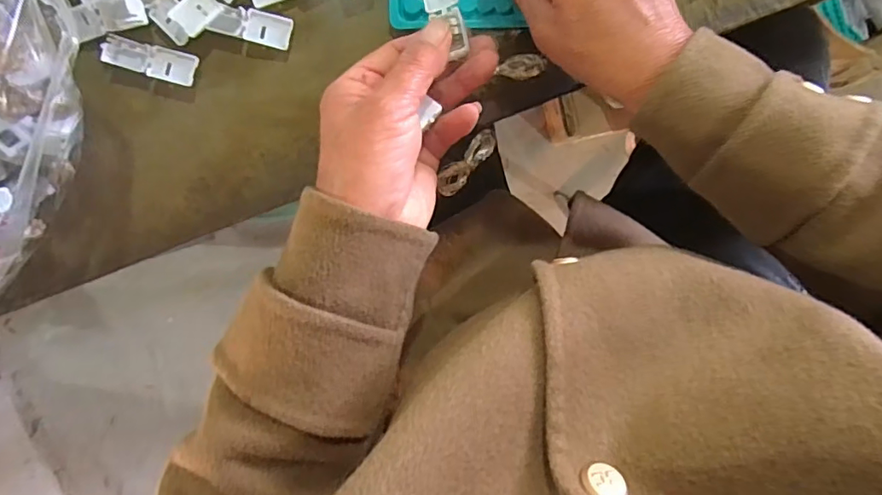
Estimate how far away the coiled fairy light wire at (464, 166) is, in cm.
32.7
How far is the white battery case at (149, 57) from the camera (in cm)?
31.5
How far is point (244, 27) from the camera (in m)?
0.315
